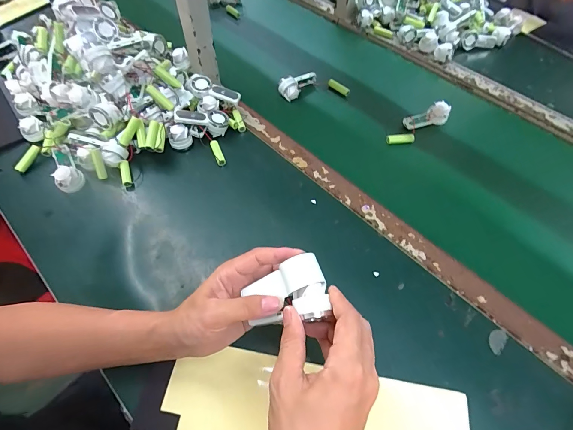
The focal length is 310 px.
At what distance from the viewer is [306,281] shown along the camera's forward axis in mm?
296

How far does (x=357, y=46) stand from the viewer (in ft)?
2.667

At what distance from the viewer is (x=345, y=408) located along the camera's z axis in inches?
8.82

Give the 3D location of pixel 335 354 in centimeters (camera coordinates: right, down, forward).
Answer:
(3.7, 10.6, 24.1)

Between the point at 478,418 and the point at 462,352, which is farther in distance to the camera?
the point at 462,352

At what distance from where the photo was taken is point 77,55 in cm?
56.1

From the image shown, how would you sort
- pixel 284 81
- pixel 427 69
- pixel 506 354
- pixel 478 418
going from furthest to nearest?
pixel 427 69, pixel 284 81, pixel 506 354, pixel 478 418

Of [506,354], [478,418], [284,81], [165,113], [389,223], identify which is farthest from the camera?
[284,81]

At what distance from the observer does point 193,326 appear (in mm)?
297

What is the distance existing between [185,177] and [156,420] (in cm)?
35.6

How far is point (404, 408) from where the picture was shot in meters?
0.362

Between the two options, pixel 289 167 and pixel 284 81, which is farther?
pixel 284 81

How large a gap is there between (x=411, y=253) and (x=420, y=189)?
189 mm

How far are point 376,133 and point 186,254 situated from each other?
0.448 metres

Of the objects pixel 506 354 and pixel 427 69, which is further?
pixel 427 69

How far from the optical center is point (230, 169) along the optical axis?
1.832 feet

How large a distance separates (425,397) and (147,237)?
43.0 centimetres

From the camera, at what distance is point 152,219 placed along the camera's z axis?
1.635 feet

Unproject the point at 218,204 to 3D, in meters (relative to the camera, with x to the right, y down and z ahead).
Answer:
(-0.113, -0.017, 0.519)

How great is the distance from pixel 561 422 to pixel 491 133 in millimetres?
545

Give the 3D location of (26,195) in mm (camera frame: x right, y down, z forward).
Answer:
(-442, -32, 535)

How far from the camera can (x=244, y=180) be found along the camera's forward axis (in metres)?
0.543

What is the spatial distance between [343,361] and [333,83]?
0.600 meters
